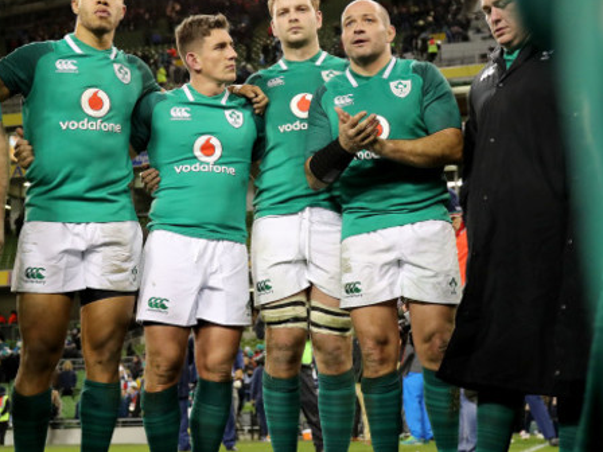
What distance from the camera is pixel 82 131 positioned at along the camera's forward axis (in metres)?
3.83

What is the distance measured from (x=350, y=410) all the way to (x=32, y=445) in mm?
1418

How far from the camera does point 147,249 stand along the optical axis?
4095mm

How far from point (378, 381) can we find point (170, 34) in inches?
1207

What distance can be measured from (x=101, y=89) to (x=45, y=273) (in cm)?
87

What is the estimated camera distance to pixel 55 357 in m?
3.61

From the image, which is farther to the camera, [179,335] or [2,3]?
[2,3]

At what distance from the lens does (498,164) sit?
10.1 ft

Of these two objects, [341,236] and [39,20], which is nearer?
[341,236]

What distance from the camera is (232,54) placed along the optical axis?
4.40 meters

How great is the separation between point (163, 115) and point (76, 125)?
52cm

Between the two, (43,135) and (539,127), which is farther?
(43,135)

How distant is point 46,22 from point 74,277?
106 feet

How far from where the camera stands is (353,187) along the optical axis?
13.1 ft

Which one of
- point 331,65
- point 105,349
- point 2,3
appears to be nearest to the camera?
point 105,349

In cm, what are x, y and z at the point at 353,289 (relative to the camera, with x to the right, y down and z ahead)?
(23, 28, 385)

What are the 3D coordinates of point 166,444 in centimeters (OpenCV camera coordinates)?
(-60, 96, 387)

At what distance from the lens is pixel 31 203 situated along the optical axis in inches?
150

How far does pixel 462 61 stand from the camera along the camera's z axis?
25405mm

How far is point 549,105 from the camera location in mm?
3101

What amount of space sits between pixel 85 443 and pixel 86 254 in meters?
0.78

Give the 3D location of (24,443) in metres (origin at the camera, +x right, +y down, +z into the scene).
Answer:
(-1.10, 0.86, 3.50)

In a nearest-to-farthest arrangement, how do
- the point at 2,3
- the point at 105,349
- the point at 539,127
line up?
the point at 539,127 < the point at 105,349 < the point at 2,3
